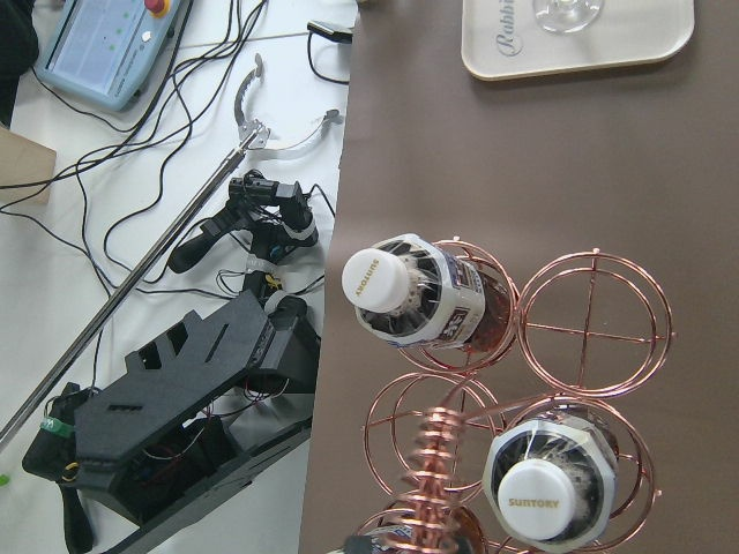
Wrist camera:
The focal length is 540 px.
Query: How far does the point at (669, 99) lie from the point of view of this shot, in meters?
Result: 0.512 meters
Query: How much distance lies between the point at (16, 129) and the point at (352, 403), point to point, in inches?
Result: 31.7 inches
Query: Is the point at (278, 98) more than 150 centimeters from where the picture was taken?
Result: no
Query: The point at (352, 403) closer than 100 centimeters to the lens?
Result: yes
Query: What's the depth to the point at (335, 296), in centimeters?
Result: 58.9 centimeters
